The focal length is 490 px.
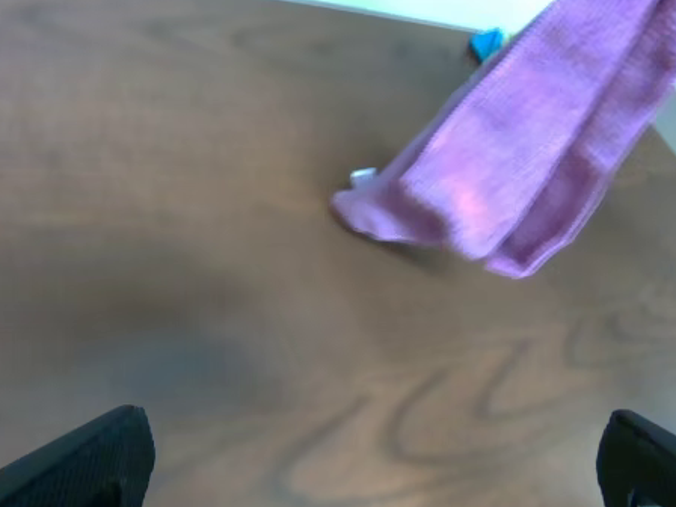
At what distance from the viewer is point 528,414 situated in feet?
1.411

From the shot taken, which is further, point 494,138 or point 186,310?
point 186,310

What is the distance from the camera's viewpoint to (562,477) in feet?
1.336

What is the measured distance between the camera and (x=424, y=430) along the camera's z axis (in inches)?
15.19

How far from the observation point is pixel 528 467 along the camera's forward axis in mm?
401

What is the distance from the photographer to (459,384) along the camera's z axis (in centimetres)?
42.2

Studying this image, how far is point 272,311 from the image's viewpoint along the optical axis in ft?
1.299

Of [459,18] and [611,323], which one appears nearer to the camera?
[611,323]

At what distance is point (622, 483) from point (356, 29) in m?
0.695

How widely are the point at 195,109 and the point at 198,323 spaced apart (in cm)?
22.8

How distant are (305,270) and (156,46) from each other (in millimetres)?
290

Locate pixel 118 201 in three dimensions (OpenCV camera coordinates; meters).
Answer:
(-0.173, -0.041, 0.400)

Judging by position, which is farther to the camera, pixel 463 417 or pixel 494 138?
pixel 463 417

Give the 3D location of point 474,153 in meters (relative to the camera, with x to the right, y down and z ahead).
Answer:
(0.091, -0.066, 0.320)

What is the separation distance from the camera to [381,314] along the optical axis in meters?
0.433

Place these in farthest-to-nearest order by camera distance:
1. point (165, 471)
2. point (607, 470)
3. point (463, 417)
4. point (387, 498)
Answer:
point (463, 417)
point (387, 498)
point (165, 471)
point (607, 470)

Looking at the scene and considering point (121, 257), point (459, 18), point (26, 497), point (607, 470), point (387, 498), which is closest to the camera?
point (26, 497)

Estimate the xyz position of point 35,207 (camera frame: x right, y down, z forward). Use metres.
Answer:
(-0.221, -0.034, 0.373)

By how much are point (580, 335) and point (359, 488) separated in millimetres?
307

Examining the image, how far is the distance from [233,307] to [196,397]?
0.075 meters

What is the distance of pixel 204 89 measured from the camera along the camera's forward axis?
506mm

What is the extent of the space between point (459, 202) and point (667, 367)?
393 mm

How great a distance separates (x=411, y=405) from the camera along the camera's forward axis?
15.52 inches
